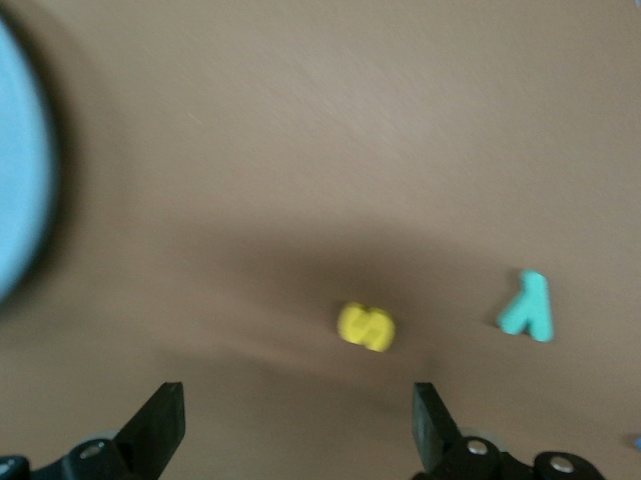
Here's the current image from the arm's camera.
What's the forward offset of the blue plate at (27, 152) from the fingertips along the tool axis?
Approximately 1.4 cm.
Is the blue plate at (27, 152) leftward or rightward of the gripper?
Left.
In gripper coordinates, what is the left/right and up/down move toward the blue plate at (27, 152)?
Left: 12.0 cm, up: 10.2 cm.
